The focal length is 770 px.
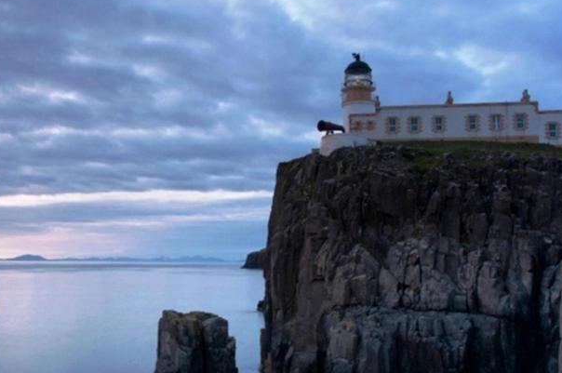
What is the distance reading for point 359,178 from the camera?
188ft

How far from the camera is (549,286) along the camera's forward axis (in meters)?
49.6

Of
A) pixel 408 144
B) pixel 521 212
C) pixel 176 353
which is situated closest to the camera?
pixel 176 353

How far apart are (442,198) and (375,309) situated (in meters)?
9.25

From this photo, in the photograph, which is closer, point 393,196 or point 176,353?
point 176,353

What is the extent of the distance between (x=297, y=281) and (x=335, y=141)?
16030 mm

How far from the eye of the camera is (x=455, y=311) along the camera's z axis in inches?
1948

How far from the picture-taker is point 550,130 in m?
73.6

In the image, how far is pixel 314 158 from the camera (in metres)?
62.9

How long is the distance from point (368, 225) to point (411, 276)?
18.6 feet

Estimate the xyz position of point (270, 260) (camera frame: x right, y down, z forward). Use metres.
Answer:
(-0.90, 6.12, 62.87)

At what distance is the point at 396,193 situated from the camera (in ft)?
181

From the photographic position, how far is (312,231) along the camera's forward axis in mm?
57611

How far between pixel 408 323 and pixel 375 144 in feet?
74.5

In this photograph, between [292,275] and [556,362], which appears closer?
[556,362]

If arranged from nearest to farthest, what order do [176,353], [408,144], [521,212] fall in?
1. [176,353]
2. [521,212]
3. [408,144]

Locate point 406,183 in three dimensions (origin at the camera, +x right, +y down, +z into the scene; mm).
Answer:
(8834, -179, 55268)

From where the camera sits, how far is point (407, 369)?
4756cm

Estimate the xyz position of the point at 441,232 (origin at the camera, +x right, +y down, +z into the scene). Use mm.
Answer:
(10857, 3119, 53027)

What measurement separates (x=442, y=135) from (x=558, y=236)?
79.8 ft

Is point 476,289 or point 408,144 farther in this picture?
point 408,144

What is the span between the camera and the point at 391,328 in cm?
4799

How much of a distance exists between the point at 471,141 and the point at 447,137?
2661mm
